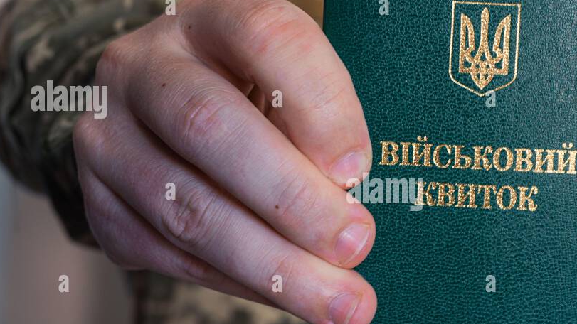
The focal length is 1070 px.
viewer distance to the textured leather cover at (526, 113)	11.6 inches
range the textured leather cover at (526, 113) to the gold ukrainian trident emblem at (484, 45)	0.9 inches
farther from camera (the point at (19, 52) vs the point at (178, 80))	the point at (19, 52)
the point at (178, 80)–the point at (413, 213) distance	2.9 inches
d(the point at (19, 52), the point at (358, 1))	5.6 inches
